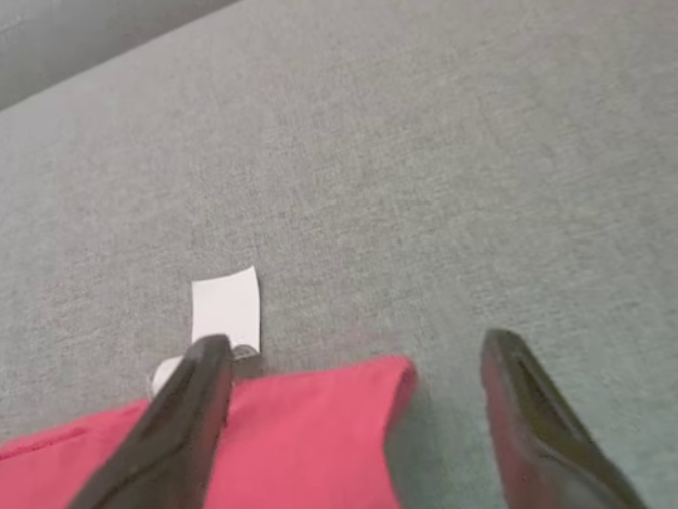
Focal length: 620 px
The scene depth at the white tag at (227, 311) is 0.217 m.
The camera sees the spot at pixel (352, 440) at a depth of 0.165 m.
When the spot at pixel (92, 104) and the spot at pixel (328, 445) are compared by distance to the camera, the closer is the spot at pixel (328, 445).
Seen from the camera, of the spot at pixel (423, 241) and the spot at pixel (652, 421) the further one is the spot at pixel (423, 241).
Relative to the camera, the spot at pixel (553, 182) sits at a depth of 0.209 m.
The Euclidean distance from the spot at pixel (352, 440) to the spot at pixel (328, 445) measures 0.007 m.
The segment joining the spot at pixel (92, 104) and the white tag at (227, 311) has a length of 0.178 m.
